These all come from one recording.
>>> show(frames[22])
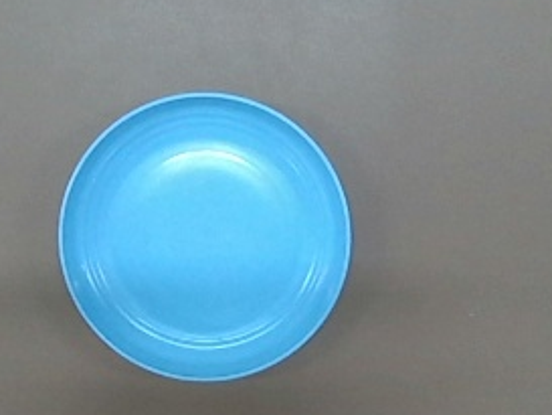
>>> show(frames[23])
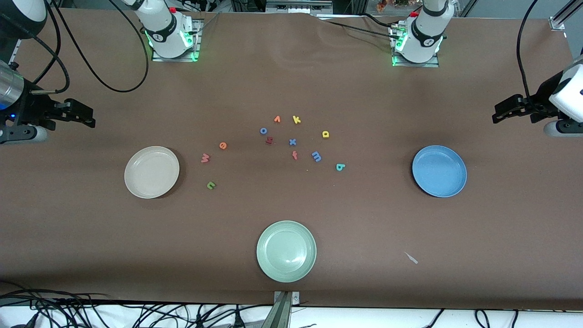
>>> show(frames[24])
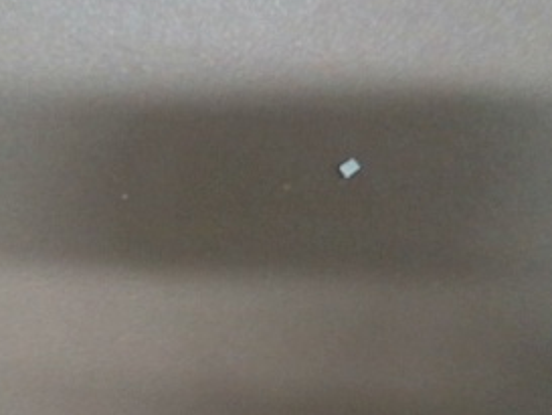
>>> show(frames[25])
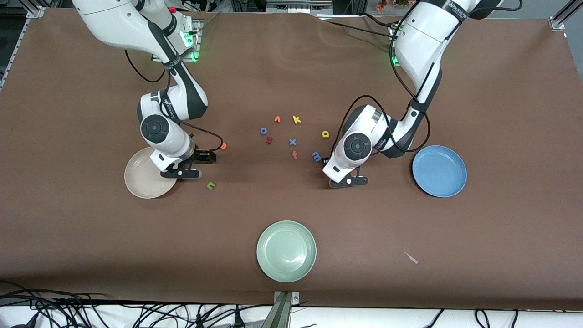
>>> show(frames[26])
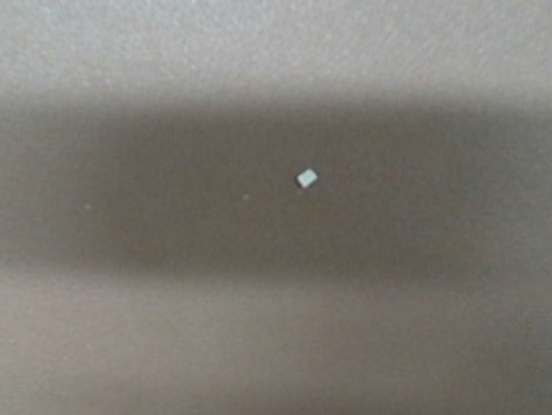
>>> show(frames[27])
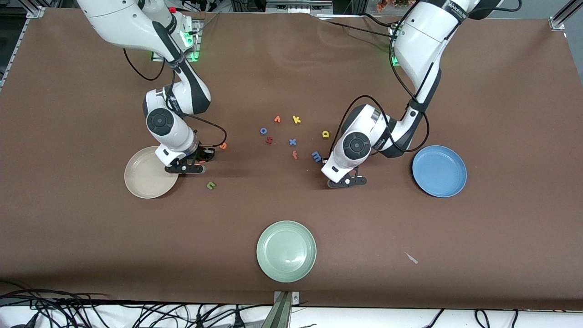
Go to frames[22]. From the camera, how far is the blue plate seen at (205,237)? 548 mm
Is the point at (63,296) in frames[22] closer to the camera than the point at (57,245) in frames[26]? nope
